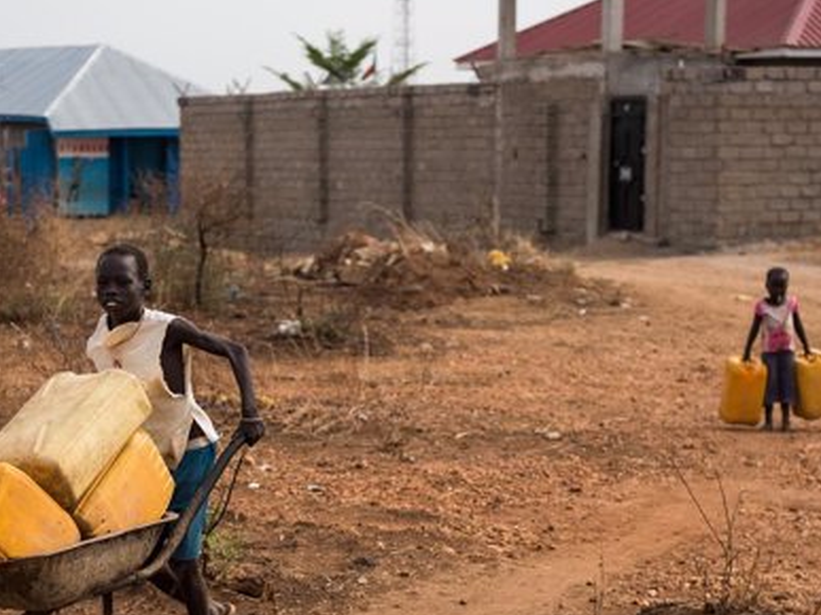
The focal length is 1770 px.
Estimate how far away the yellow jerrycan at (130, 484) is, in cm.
475.4
